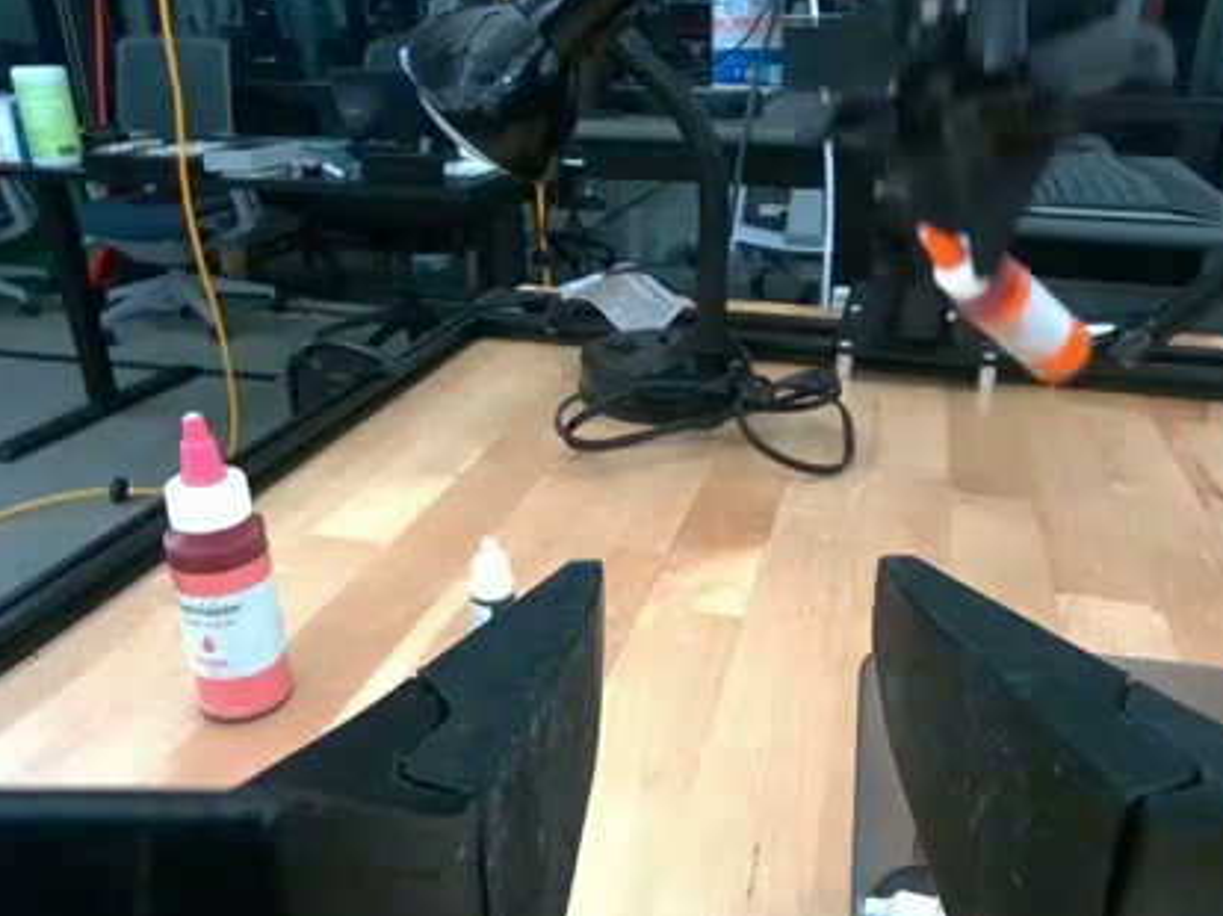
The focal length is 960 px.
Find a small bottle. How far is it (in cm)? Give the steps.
Pixel: (217, 556)
Endpoints: (190, 414), (250, 715)
Size in the image = √((250 − 190)² + (715 − 414)²) = 307 px
Physical size ≈ 11.8 cm
Distance = focal length × physical size ÷ size in the image = 960 × 11.8 ÷ 307 = 36.9 cm
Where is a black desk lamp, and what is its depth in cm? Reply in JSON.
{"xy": [491, 54], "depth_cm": 61.0}
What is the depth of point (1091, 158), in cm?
129.1
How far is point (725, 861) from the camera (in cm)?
30.9
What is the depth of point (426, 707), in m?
0.068
